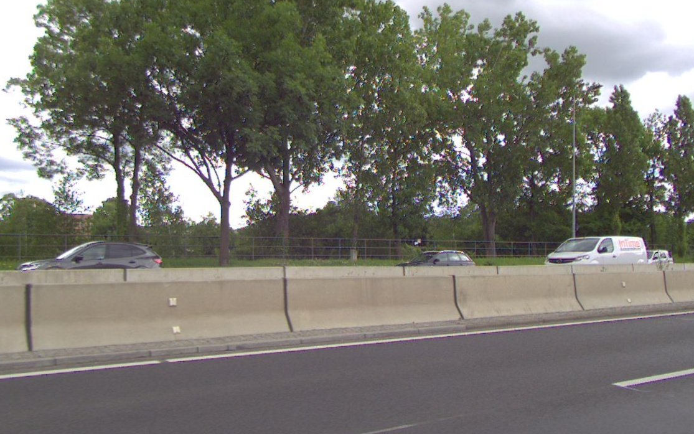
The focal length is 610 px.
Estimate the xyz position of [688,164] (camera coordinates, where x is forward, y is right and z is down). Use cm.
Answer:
(5494, 2858, -418)

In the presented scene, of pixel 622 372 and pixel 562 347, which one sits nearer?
pixel 622 372

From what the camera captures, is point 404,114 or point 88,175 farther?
point 404,114

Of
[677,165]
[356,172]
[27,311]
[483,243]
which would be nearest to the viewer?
[27,311]

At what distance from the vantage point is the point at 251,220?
41.0 meters

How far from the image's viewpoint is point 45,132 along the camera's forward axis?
30780 millimetres

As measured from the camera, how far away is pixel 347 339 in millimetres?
8271

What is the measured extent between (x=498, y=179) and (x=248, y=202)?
755 inches

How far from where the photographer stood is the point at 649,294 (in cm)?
1476

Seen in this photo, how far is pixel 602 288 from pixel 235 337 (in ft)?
30.0

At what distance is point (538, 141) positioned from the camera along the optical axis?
148 feet

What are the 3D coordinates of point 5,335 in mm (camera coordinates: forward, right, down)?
(6521, -3835, 1277)

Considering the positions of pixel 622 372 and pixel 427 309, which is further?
pixel 427 309

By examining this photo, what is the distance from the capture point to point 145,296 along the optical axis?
7630mm

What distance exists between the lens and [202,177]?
26837mm

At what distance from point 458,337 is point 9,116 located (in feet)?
95.6

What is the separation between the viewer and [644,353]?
8.23 metres

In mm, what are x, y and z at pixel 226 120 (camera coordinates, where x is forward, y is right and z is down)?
(23498, -4686, -3586)

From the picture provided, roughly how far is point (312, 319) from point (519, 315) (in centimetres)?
421

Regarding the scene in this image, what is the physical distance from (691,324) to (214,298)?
8.25 meters

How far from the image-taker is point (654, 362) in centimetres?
760

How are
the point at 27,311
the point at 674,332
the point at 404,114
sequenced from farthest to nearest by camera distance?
the point at 404,114
the point at 674,332
the point at 27,311

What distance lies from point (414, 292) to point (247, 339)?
11.9 ft
